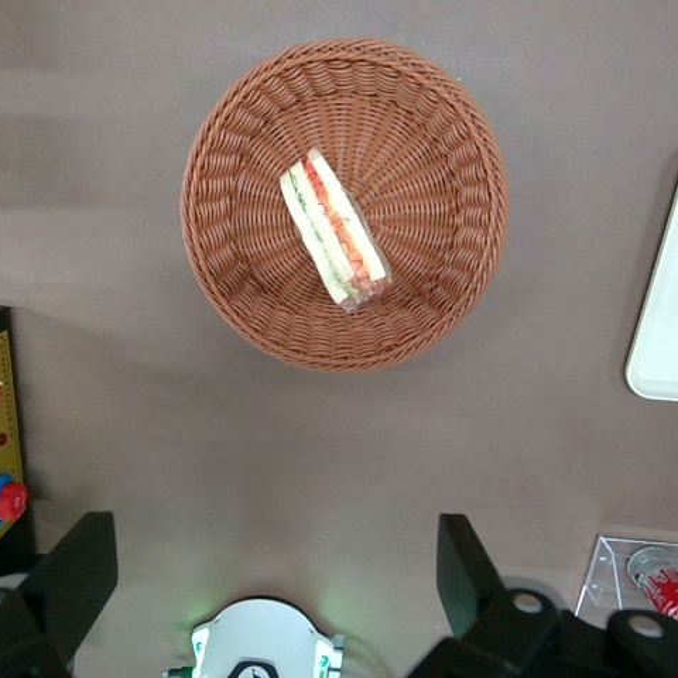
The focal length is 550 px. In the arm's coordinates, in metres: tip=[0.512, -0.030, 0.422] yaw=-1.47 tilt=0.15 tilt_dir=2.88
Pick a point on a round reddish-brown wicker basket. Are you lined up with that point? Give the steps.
Round reddish-brown wicker basket: at (407, 141)
Going straight down, the gripper lands at: (328, 273)
Error right in the image ≈ 0.074 m
Error up in the image ≈ 0.127 m
Image right, in the arm's axes = (cos(yaw), sin(yaw)) = (cos(-1.47), sin(-1.47)) = (0.101, -0.995)
Image up, in the arm's axes = (-sin(yaw), cos(yaw)) = (0.995, 0.101)
Move = error right * image right + error up * image up = 0.074 * (0.101, -0.995) + 0.127 * (0.995, 0.101) = (0.134, -0.061) m
New position = tip + move = (0.512, -0.030) + (0.134, -0.061) = (0.646, -0.091) m
Distance to move = sqrt(0.134^2 + (-0.061)^2) = 0.147 m
Lined up (within 0.02 m)? 0.147 >= 0.02, so no
